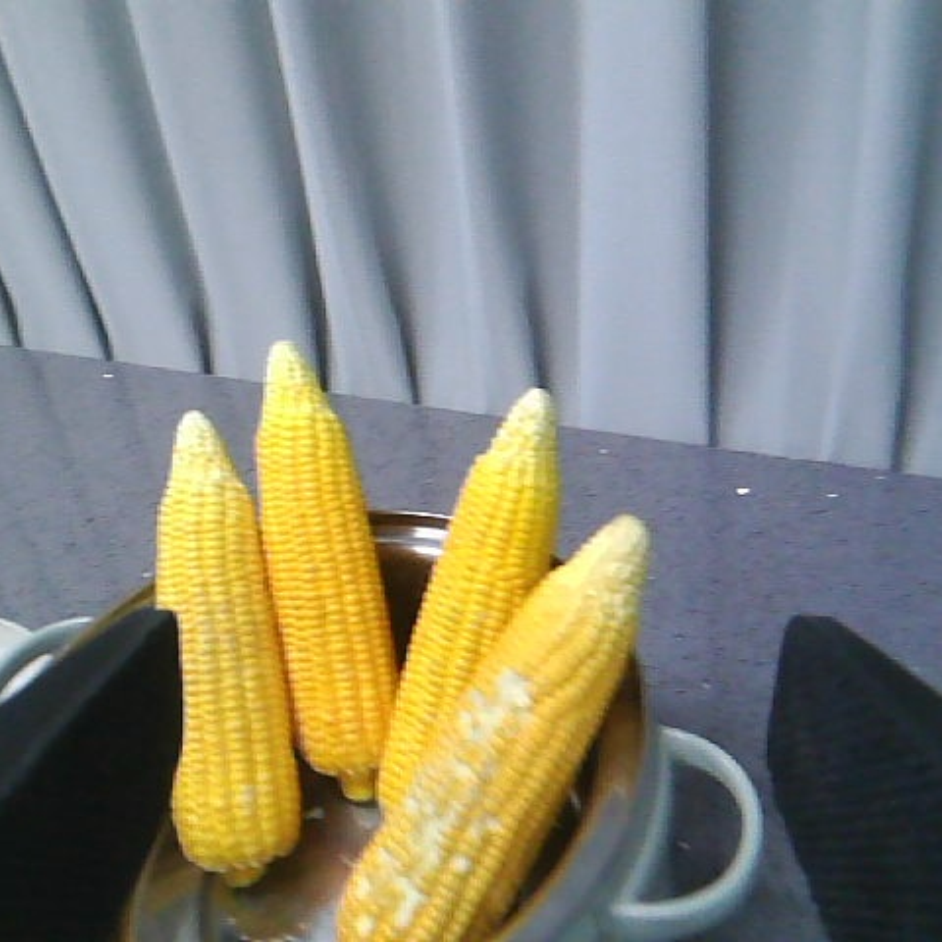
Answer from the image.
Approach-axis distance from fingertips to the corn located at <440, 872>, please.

145 millimetres

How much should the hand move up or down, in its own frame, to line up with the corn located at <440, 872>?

down: 173 millimetres

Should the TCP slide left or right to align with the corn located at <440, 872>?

left

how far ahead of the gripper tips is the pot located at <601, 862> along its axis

120 millimetres

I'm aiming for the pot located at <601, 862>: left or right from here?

right

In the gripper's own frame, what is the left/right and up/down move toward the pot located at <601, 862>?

right: 35 millimetres, then down: 146 millimetres

